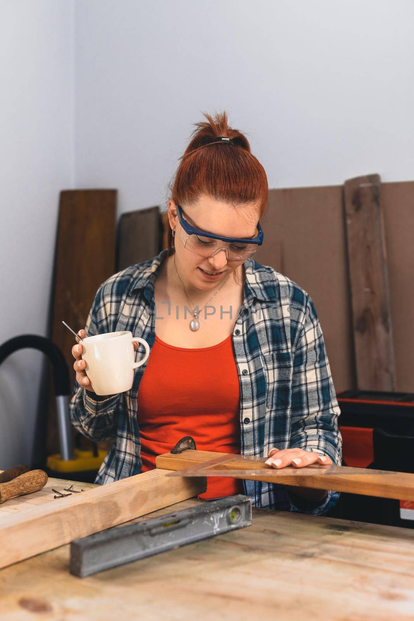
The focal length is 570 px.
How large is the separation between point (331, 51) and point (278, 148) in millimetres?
442

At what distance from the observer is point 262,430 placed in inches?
55.7

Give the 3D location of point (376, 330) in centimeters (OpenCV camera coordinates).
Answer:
(66, 8, 223)

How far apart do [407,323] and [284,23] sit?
4.51 ft

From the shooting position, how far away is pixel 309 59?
7.90 feet

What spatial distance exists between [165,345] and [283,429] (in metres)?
0.37

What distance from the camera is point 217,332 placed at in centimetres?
147

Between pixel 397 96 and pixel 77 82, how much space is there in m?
1.60

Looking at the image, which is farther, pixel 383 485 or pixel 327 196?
pixel 327 196

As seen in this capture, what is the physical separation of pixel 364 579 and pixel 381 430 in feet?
3.18

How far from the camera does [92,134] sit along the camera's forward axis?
291 cm

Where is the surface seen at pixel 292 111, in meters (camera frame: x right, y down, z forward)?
(0.37, -0.86, 2.45)

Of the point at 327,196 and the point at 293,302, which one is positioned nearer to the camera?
the point at 293,302

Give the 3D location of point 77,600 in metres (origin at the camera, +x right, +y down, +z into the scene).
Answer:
(-0.14, 0.32, 0.63)

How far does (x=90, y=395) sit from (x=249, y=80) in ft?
5.87

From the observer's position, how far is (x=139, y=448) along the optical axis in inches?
55.7

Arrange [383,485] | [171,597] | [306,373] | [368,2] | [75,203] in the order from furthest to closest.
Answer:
[75,203], [368,2], [306,373], [383,485], [171,597]

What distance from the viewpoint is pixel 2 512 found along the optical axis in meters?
0.91

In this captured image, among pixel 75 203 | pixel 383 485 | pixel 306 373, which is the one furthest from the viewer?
pixel 75 203

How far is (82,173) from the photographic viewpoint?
9.70 ft

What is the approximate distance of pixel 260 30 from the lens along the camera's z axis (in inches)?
98.3

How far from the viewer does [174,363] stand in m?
1.42

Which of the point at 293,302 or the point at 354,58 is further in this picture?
the point at 354,58
